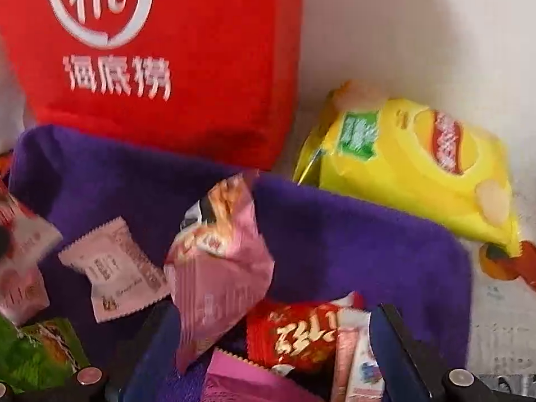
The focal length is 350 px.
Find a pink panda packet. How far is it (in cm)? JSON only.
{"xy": [221, 262], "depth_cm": 15.7}
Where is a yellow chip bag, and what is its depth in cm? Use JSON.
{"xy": [414, 168], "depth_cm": 22.8}
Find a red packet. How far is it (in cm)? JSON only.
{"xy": [297, 335], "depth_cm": 17.1}
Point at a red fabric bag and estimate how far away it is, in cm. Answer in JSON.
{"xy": [155, 4], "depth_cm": 15.4}
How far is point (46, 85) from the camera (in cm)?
21.7
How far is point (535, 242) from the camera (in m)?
0.25
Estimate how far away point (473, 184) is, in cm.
23.0
